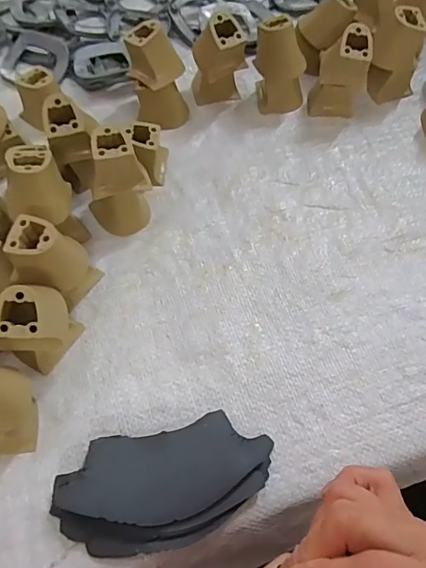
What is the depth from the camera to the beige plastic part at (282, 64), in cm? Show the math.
Edge pixels: (276, 16), (285, 113)
True span across the line of sight ≈ 8.9 cm
Apparent span = sqrt((285 - 276)^2 + (113 - 16)^2) = 97 px
Focal length ≈ 460 px
Depth = focal length * true span / apparent span = 460 * 8.9 / 97 = 42.2 cm
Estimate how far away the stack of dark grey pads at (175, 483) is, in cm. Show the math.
Edge pixels: (50, 513), (270, 462)
True span across the line of sight ≈ 14.1 cm
Apparent span = sqrt((270 - 50)^2 + (513 - 462)^2) = 226 px
Depth = focal length * true span / apparent span = 460 * 14.1 / 226 = 28.7 cm
